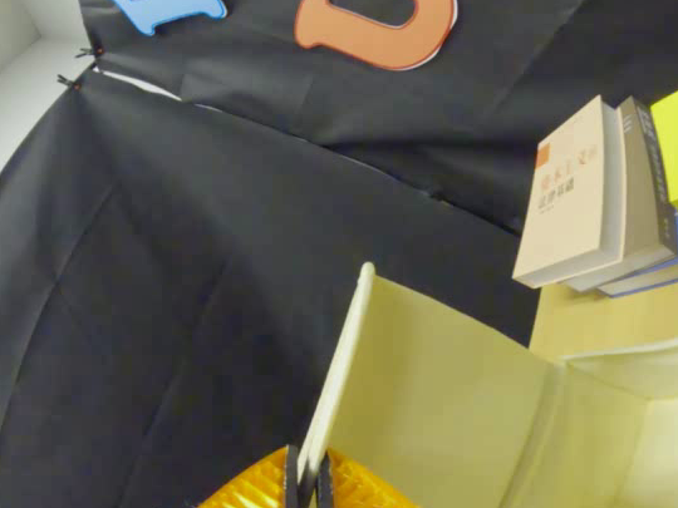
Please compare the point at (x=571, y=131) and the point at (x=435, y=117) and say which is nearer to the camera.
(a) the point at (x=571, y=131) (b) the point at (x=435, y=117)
a

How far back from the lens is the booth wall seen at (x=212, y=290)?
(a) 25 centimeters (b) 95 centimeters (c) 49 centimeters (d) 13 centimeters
b

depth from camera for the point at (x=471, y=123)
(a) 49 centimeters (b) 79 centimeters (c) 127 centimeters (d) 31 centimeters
b

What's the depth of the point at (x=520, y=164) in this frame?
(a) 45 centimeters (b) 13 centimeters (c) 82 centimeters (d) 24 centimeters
c

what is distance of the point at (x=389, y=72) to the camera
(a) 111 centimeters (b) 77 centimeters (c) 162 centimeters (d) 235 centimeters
b

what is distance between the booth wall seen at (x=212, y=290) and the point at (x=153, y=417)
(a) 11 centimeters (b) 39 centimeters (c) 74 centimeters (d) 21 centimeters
b

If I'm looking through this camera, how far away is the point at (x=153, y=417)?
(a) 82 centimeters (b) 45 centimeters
a

